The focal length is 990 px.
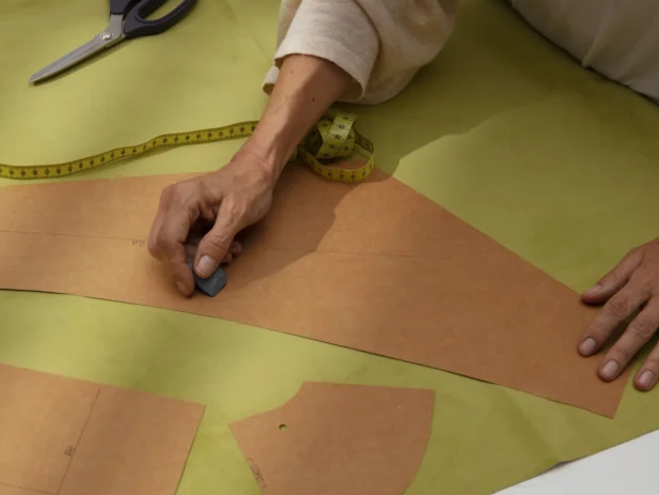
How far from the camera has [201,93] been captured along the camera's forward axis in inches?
64.0

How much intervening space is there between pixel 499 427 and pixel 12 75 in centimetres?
96

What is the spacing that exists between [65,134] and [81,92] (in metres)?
0.11

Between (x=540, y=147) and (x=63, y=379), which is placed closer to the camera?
(x=63, y=379)

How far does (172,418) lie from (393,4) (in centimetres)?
74

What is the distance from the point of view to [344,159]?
1546mm

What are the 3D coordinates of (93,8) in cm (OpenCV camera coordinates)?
(-42, -43, 174)

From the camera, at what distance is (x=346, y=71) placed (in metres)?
1.50

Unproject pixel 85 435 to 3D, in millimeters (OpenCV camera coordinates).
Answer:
(-289, 224, 1169)

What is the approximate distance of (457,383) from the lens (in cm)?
128

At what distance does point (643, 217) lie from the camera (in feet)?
4.91

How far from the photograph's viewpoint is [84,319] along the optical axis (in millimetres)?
1287

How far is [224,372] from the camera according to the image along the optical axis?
1252 millimetres

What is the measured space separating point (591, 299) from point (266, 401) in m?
0.47

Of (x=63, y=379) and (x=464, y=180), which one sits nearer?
(x=63, y=379)

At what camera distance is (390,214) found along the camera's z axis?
57.9 inches

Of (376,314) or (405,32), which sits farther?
(405,32)

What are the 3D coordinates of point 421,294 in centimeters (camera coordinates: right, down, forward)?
(12, 6, 137)

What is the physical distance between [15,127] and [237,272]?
45 cm

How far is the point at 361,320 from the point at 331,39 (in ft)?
1.45

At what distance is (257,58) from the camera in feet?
5.60
